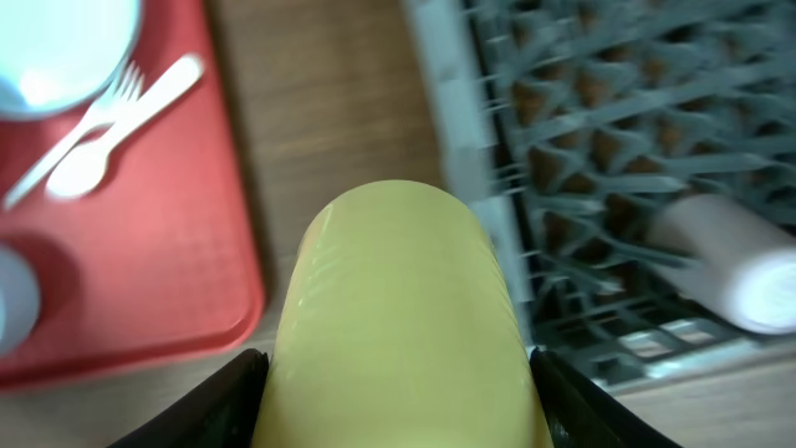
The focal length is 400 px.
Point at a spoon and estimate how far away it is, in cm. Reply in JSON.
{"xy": [78, 173], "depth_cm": 32.6}
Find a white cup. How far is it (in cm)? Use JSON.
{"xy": [20, 299], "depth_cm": 31.7}
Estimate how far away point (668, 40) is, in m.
0.317
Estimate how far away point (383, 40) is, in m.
0.327
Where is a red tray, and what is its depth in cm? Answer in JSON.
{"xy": [139, 250], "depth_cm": 34.1}
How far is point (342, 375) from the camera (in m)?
0.076
